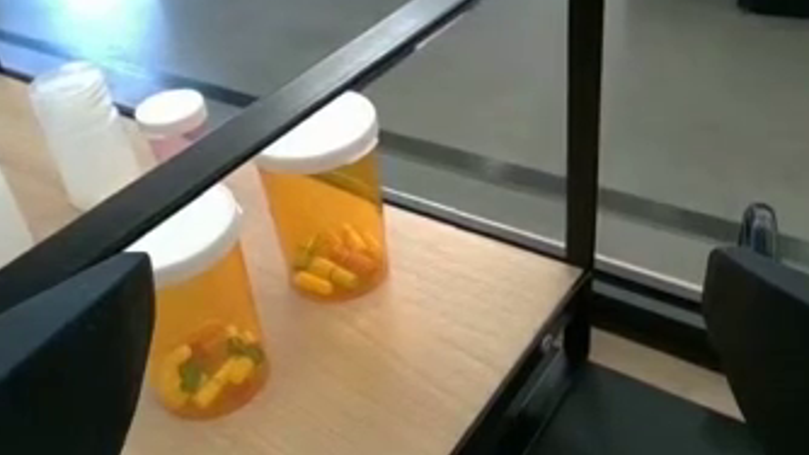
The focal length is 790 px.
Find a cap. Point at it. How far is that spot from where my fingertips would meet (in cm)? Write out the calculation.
Where the fingertips would meet: pixel (448, 300), depth: about 10.9 cm
Cap: pixel (333, 139), depth: about 26.0 cm
Forward = object depth - fingertip depth = 26.0 - 10.9 = 15.1 cm
Right of the fingertips: about -2.3 cm
Down from the fingertips: about -2.8 cm
Straight-line distance = sqrt(forward^2 + right^2 + down^2) = sqrt(15.1^2 + (-2.3)^2 + (-2.8)^2) = 15.5 cm
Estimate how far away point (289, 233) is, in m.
0.282
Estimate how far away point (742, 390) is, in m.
0.098
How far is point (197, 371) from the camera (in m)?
0.247
